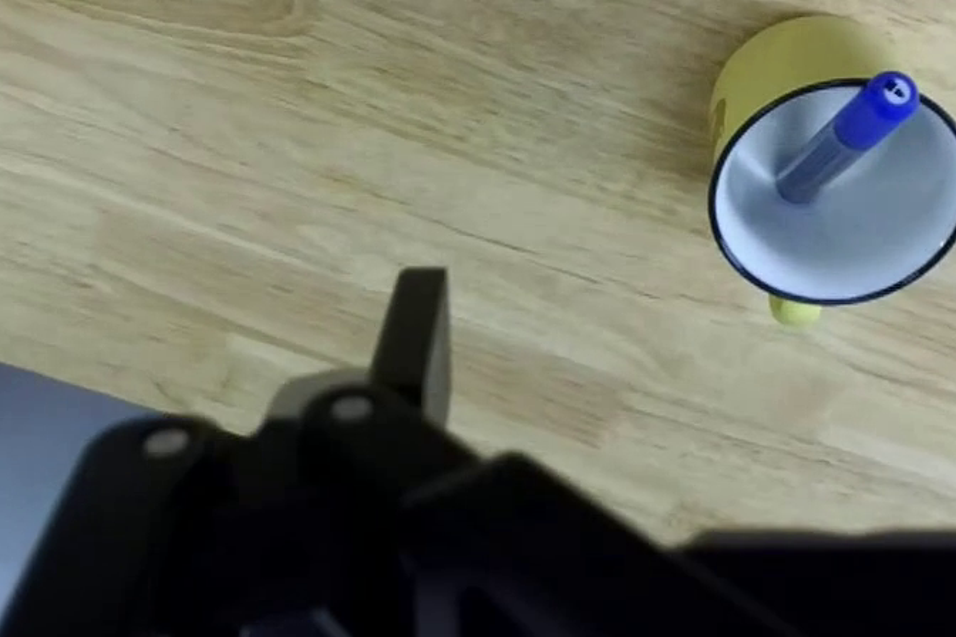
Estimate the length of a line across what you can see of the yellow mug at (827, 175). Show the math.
Actual size: about 11.3 cm
Edges: (730, 60), (915, 278)
Size in the image = sqrt((915 - 730)^2 + (278 - 60)^2) = 286 px
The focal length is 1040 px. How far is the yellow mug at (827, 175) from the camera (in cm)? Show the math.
Depth = focal length * actual size / size in the image = 1040 * 11.3 / 286 = 41.1 cm
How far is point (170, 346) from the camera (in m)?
0.562
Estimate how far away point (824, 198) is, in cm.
45.3
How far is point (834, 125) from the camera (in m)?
0.379
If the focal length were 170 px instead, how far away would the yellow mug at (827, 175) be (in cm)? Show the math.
Depth = focal length * actual size / size in the image = 170 * 11.3 / 286 = 6.7 cm
